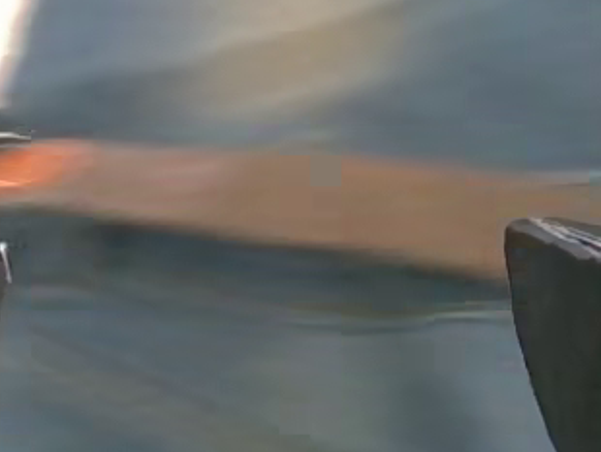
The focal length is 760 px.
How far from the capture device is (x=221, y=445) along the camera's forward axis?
0.691ft

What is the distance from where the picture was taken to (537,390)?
97mm

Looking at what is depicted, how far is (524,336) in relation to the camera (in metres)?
0.103

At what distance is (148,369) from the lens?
224 millimetres

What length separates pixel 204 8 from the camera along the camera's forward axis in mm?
305

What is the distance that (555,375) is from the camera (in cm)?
9.2

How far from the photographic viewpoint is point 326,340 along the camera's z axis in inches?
8.37

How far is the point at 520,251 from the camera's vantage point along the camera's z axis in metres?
0.104

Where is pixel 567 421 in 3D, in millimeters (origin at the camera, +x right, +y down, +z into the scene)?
(30, 22, 89)

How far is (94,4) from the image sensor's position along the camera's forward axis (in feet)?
1.073
